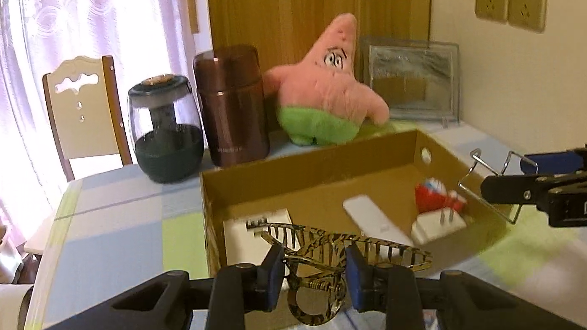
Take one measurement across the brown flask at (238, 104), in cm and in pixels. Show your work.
Physical size ≈ 10.7 cm
Endpoints: (200, 111), (264, 100)
Apparent size = √((264 - 200)² + (111 - 100)²) = 65 px
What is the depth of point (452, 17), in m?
0.600
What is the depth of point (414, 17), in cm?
64.3
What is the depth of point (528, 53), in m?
0.457
